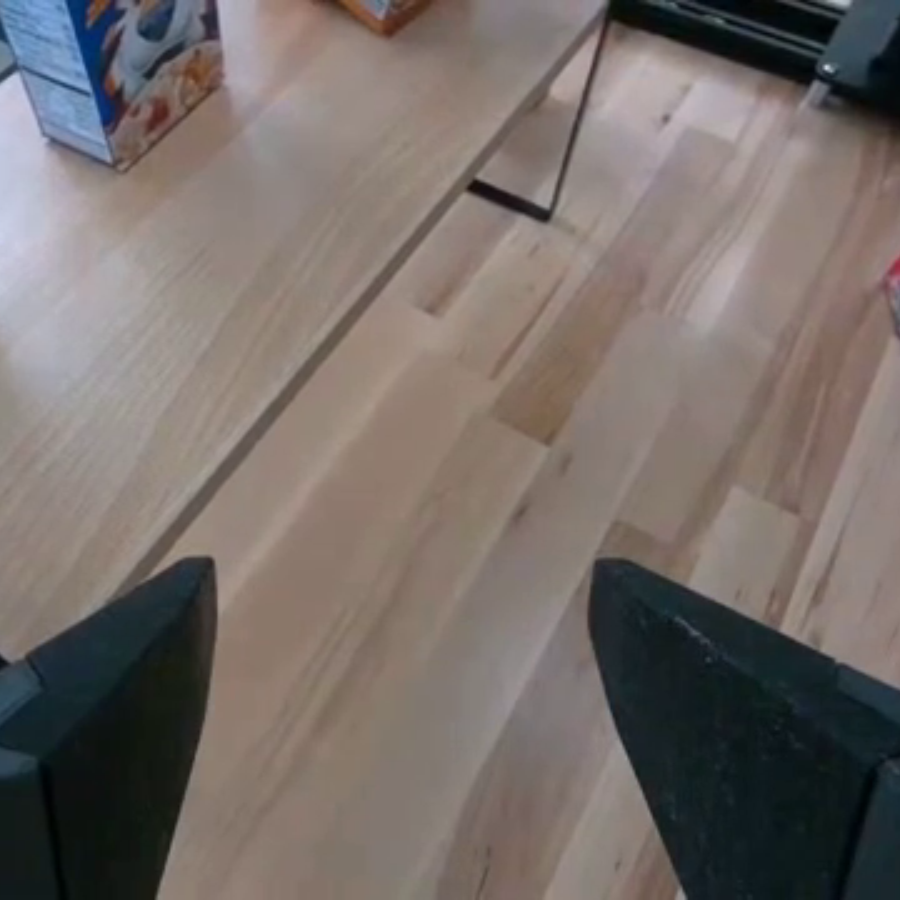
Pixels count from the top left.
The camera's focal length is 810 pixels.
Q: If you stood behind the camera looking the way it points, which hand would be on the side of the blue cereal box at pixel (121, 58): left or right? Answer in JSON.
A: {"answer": "left"}
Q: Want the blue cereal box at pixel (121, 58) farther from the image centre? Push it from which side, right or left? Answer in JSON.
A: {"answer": "right"}
